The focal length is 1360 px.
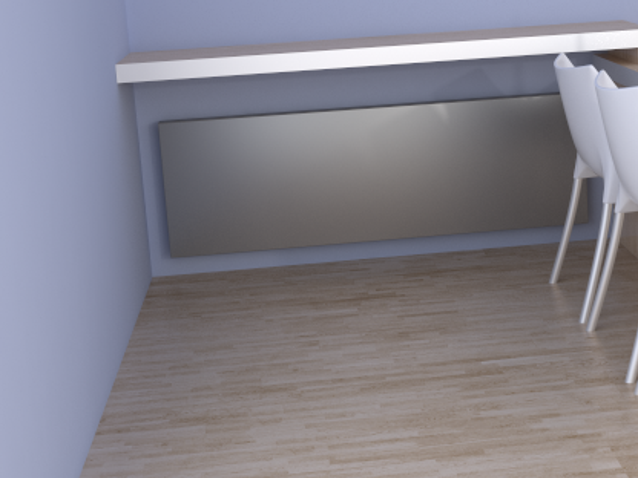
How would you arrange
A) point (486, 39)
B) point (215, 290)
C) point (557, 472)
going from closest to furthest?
point (557, 472), point (486, 39), point (215, 290)

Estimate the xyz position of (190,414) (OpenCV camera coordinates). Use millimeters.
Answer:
(-333, 461, 3673)

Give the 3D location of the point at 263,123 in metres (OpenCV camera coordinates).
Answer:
(-0.20, -0.42, 4.98)

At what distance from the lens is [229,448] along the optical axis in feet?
11.2

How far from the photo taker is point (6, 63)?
9.23 feet

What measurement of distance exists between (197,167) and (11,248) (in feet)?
7.52

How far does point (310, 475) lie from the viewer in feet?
10.5

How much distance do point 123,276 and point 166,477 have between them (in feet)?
3.96

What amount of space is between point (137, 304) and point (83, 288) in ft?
3.57

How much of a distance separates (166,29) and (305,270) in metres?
1.02

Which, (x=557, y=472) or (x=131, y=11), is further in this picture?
(x=131, y=11)

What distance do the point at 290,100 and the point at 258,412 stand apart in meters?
1.71

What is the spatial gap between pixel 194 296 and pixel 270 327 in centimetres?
54

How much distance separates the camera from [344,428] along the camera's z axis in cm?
347

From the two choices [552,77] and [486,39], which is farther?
[552,77]

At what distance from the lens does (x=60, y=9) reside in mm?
3521

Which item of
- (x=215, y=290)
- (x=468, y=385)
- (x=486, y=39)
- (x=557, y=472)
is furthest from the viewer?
(x=215, y=290)

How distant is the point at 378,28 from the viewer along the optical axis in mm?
4994

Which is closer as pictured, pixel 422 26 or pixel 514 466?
pixel 514 466

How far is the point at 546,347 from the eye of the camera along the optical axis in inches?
156

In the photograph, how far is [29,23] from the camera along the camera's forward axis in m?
3.09

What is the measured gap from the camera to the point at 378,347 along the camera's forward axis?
4.10 m

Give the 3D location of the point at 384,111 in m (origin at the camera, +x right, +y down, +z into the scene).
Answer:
(0.24, -0.47, 4.98)
